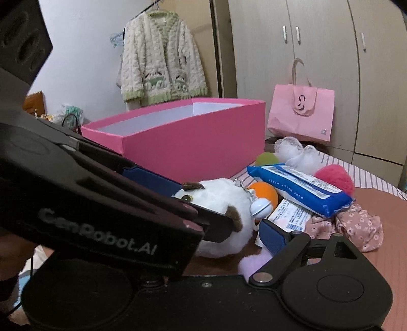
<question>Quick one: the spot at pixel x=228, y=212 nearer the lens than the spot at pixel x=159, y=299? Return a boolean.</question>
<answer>false</answer>
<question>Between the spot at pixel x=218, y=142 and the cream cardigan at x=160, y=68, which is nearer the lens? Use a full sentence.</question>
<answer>Of the cream cardigan at x=160, y=68 and the spot at pixel x=218, y=142, the camera is closer to the spot at pixel x=218, y=142.</answer>
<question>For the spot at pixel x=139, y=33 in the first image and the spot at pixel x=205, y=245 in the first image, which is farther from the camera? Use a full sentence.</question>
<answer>Of the spot at pixel x=139, y=33 in the first image and the spot at pixel x=205, y=245 in the first image, the more remote from the camera is the spot at pixel x=139, y=33 in the first image.</answer>
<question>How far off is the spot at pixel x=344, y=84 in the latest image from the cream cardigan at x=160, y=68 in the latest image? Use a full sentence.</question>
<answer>Taking depth into account, the cream cardigan at x=160, y=68 in the latest image and the spot at pixel x=344, y=84 in the latest image are 39.7 inches apart.</answer>
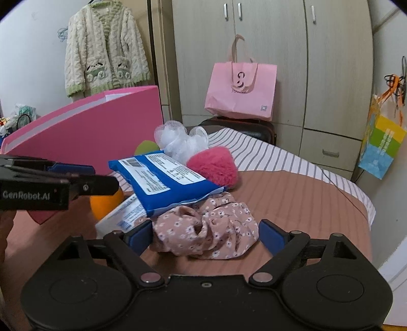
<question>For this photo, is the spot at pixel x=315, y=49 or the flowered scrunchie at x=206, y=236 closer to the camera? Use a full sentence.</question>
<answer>Of the spot at pixel x=315, y=49 and the flowered scrunchie at x=206, y=236, the lower depth value goes to the flowered scrunchie at x=206, y=236.</answer>
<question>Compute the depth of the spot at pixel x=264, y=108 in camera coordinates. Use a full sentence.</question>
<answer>Relative to the camera, the spot at pixel x=264, y=108 sits at a depth of 28.7 inches.</answer>
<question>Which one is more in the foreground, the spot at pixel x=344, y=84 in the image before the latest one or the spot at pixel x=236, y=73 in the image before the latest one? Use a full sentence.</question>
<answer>Between the spot at pixel x=344, y=84 in the image before the latest one and the spot at pixel x=236, y=73 in the image before the latest one, the lens is nearest to the spot at pixel x=344, y=84 in the image before the latest one.</answer>
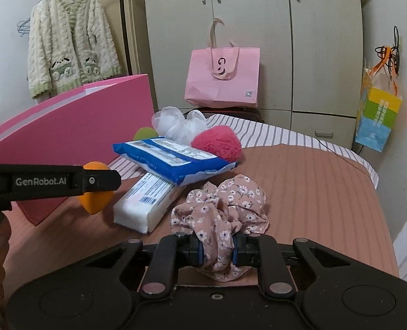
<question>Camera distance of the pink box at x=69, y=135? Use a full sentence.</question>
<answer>In camera coordinates, the pink box at x=69, y=135 has a depth of 9.1 inches.</answer>
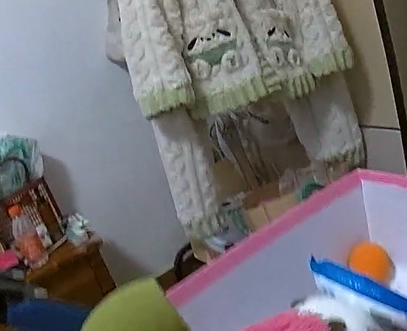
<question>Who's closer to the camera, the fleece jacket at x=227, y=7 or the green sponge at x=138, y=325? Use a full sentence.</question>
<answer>Between the green sponge at x=138, y=325 and the fleece jacket at x=227, y=7, the nearer to the camera turns out to be the green sponge.</answer>
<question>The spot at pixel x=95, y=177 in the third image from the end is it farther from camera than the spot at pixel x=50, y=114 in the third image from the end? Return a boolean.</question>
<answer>false</answer>
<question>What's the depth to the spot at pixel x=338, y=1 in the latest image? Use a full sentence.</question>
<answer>The spot at pixel x=338, y=1 in the latest image appears at a camera distance of 47.9 inches.</answer>
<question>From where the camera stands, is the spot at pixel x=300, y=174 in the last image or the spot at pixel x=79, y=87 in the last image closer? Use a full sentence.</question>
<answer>For the spot at pixel x=300, y=174 in the last image versus the spot at pixel x=79, y=87 in the last image, closer to the camera is the spot at pixel x=300, y=174 in the last image.</answer>
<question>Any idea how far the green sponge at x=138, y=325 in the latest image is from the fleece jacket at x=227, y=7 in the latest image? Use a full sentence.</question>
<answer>The direct distance between the green sponge at x=138, y=325 in the latest image and the fleece jacket at x=227, y=7 in the latest image works out to 39.3 inches.</answer>
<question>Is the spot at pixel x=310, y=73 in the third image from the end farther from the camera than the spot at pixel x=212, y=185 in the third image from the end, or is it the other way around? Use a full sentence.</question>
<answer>Measured from the camera, the farther of the spot at pixel x=310, y=73 in the third image from the end and the spot at pixel x=212, y=185 in the third image from the end is the spot at pixel x=310, y=73 in the third image from the end.</answer>
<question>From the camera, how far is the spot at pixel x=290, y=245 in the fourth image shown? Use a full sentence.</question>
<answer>The depth of the spot at pixel x=290, y=245 in the fourth image shown is 16.1 inches.</answer>
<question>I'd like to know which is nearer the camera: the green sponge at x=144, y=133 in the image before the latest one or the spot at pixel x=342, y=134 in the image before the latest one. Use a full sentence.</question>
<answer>Checking the green sponge at x=144, y=133 in the image before the latest one against the spot at pixel x=342, y=134 in the image before the latest one, the one with less depth is the green sponge at x=144, y=133 in the image before the latest one.</answer>
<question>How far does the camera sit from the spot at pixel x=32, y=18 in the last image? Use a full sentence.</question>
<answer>Seen from the camera, the spot at pixel x=32, y=18 in the last image lies at a depth of 57.7 inches.</answer>
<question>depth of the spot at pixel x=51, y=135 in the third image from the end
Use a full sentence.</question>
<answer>The distance between the lens and the spot at pixel x=51, y=135 in the third image from the end is 6.8 inches.</answer>
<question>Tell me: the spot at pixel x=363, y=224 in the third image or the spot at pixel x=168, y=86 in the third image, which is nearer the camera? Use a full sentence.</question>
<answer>Between the spot at pixel x=363, y=224 in the third image and the spot at pixel x=168, y=86 in the third image, the one that comes first in depth is the spot at pixel x=363, y=224 in the third image.</answer>
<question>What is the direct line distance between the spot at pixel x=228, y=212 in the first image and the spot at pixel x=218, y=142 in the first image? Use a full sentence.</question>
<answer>The spot at pixel x=228, y=212 in the first image and the spot at pixel x=218, y=142 in the first image sit about 5.6 inches from each other.</answer>
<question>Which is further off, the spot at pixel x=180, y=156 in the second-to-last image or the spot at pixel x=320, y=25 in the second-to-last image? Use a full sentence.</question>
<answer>Between the spot at pixel x=180, y=156 in the second-to-last image and the spot at pixel x=320, y=25 in the second-to-last image, the one lying at greater depth is the spot at pixel x=320, y=25 in the second-to-last image.</answer>
